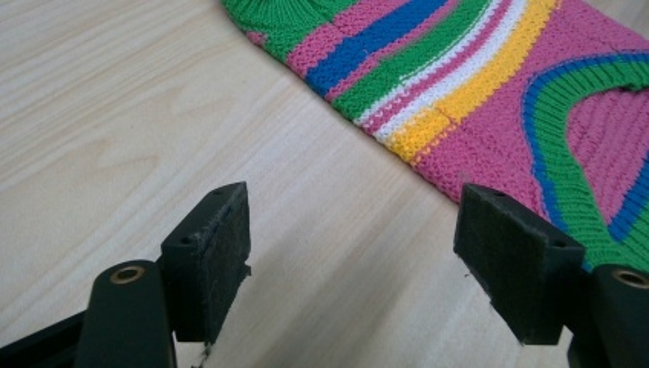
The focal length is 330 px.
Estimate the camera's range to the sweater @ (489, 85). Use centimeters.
Approx. 16.0 cm.
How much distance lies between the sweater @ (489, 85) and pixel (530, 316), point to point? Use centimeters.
Approx. 12.3 cm.
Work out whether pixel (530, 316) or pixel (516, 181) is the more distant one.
Pixel (516, 181).
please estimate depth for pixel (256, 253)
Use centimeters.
Approx. 12.3 cm.
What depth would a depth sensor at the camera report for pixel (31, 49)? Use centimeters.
Approx. 15.3 cm.
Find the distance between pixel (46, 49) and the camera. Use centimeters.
Approx. 15.3 cm.
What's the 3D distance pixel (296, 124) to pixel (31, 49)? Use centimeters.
Approx. 12.8 cm.
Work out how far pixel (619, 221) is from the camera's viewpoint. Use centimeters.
Approx. 13.5 cm.
